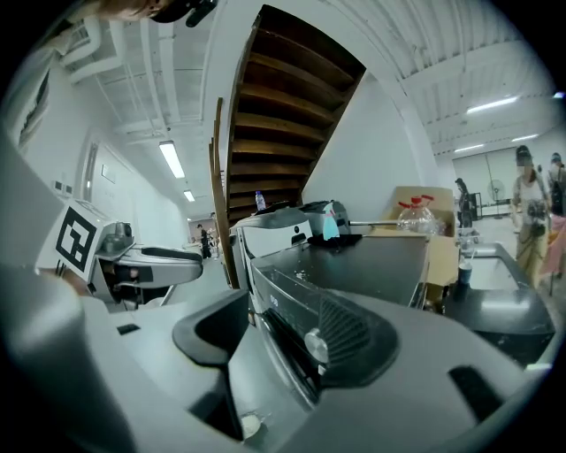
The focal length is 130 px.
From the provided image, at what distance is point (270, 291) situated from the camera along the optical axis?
35.6 centimetres

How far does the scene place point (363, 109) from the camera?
107.3cm

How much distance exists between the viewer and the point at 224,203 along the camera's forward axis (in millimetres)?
1749

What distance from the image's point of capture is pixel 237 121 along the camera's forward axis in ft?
3.204

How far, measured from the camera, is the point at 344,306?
0.064 metres

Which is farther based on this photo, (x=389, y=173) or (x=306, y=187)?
(x=306, y=187)

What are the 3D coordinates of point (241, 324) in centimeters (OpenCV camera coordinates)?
(-3.0, 7.4, 8.1)

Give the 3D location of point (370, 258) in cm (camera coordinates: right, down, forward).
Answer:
(26.8, 11.0, 35.8)

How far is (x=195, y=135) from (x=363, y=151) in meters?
2.314

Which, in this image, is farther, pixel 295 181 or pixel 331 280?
pixel 295 181

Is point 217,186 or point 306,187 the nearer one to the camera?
point 217,186

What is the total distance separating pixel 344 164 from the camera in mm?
1481

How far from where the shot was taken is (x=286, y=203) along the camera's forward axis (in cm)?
98.8

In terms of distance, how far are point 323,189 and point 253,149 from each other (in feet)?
3.585

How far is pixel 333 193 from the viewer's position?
1.715m

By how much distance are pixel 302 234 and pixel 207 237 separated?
14.478 ft

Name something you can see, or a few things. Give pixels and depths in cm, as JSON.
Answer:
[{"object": "washing machine", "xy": [354, 261], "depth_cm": 37.4}]

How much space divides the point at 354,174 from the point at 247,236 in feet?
4.520
